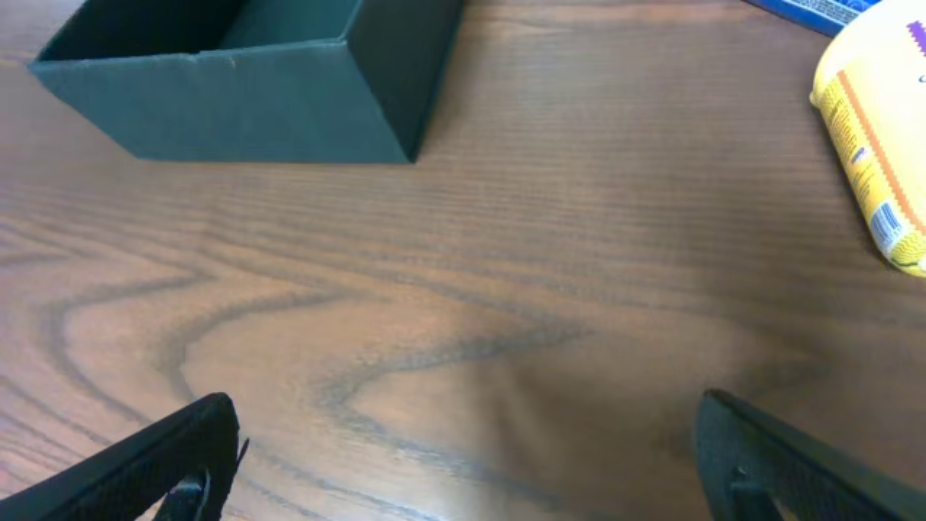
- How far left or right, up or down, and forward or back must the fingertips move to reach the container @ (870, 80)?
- right: 143 millimetres, up: 60 millimetres, forward: 103 millimetres
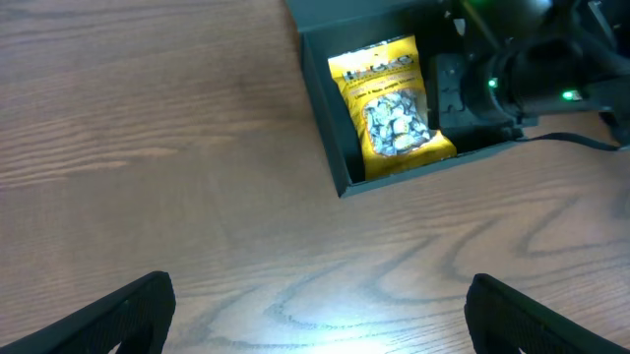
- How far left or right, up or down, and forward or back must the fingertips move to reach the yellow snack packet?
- right: 73 millimetres, up: 14 millimetres, forward: 336 millimetres
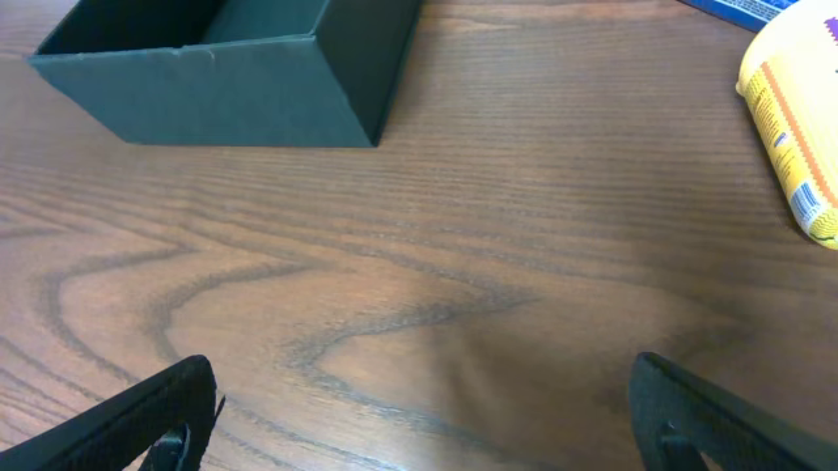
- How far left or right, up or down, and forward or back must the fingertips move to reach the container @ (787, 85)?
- right: 143 millimetres, up: 56 millimetres, forward: 100 millimetres
